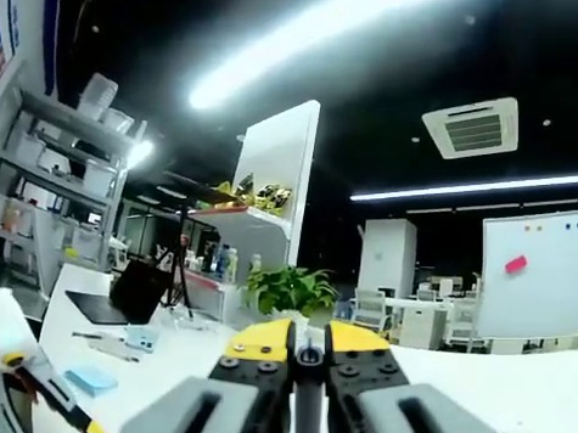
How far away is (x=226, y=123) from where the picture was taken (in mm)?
3175

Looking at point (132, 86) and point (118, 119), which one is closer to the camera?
point (118, 119)

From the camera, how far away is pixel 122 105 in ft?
9.947

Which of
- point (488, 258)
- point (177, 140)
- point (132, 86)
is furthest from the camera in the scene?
point (177, 140)

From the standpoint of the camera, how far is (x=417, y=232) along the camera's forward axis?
17.335ft

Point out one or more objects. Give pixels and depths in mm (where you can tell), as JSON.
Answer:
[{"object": "whiteboard", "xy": [551, 271]}, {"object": "laptop", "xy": [125, 293], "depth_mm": 816}]

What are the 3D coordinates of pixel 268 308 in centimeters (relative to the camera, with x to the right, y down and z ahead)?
(-8.3, 35.1, 93.6)

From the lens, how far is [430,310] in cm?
250.2

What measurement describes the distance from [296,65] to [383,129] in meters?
1.220

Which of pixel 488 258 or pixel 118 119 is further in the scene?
pixel 118 119

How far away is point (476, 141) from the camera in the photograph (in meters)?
1.998

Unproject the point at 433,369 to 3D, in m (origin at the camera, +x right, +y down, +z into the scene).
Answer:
(0.441, 0.500, 0.614)

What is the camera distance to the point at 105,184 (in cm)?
180.9

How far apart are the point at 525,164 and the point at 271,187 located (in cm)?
335.4

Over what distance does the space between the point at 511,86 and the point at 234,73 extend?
8.487ft

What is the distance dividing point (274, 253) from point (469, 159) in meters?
2.830

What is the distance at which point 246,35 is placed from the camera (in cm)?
189.7

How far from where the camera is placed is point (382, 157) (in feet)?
10.341
